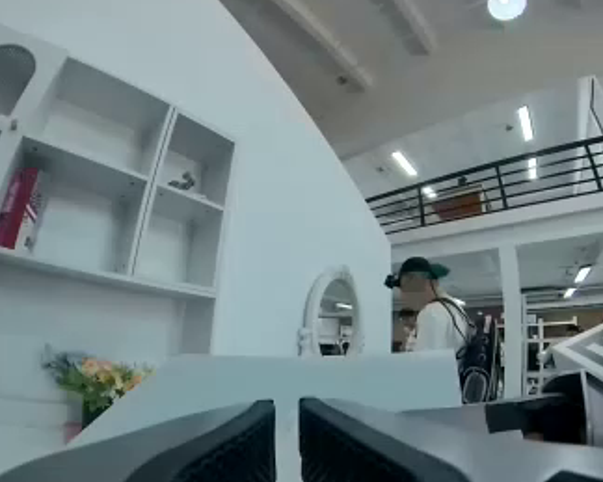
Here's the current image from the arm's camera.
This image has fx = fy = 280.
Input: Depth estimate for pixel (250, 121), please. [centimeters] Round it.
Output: 155 centimeters or so.
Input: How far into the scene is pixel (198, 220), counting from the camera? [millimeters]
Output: I'd say 1101 millimeters.
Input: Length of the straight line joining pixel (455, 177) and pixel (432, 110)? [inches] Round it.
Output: About 55 inches, straight-line.
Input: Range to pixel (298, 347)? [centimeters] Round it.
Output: 153 centimeters from the camera.
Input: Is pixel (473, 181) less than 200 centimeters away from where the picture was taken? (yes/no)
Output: no
